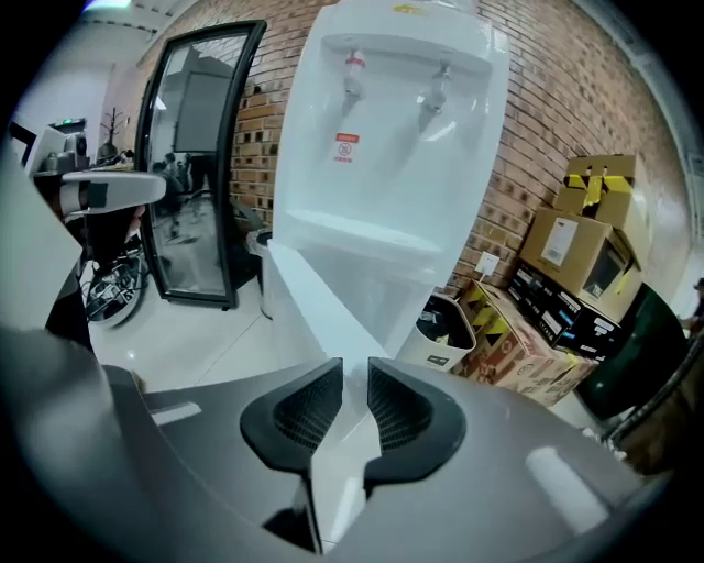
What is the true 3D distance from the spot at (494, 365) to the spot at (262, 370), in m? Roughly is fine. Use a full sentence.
The distance separating the spot at (494, 365) and the spot at (262, 370) is roughly 0.68 m.

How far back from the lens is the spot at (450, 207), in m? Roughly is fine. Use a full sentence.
From where the picture was taken, the spot at (450, 207) is about 0.20 m away.

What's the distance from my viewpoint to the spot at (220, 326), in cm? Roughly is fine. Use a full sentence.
Looking through the camera, the spot at (220, 326) is about 50 cm away.

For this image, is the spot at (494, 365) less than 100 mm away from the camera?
No

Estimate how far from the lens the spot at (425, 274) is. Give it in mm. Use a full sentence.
Relative to the camera, the spot at (425, 274) sits at a depth of 234 mm.

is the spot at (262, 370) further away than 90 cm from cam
No

